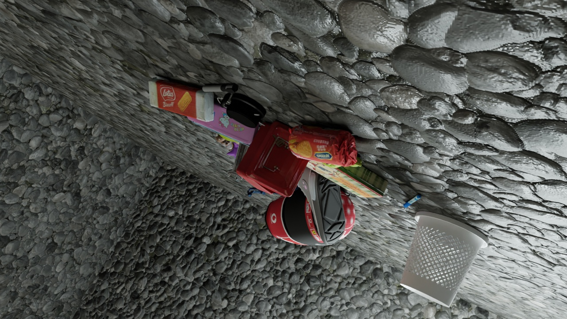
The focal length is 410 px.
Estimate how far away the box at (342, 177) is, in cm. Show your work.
Edge pixels: (312, 161), (375, 197)
True size parallel to the image plane ≈ 18.5 cm
Size in the image = √((375 - 312)² + (197 - 161)²) = 73 px
Depth = focal length · true size / size in the image = 410 · 18.5 / 73 = 103.9 cm
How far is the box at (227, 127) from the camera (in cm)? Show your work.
Edge pixels: (188, 117), (250, 143)
True size parallel to the image plane ≈ 18.2 cm
Size in the image = √((250 - 188)² + (143 - 117)²) = 67 px
Depth = focal length · true size / size in the image = 410 · 18.2 / 67 = 111.4 cm
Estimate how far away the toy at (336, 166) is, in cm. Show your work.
Edge pixels: (324, 165), (360, 156)
True size parallel to the image plane ≈ 8.4 cm
Size in the image = √((360 - 324)² + (165 - 156)²) = 37 px
Depth = focal length · true size / size in the image = 410 · 8.4 / 37 = 93.1 cm
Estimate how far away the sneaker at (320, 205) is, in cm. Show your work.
Edge pixels: (307, 167), (338, 240)
True size parallel to the image plane ≈ 23.0 cm
Size in the image = √((338 - 307)² + (240 - 167)²) = 79 px
Depth = focal length · true size / size in the image = 410 · 23.0 / 79 = 119.4 cm
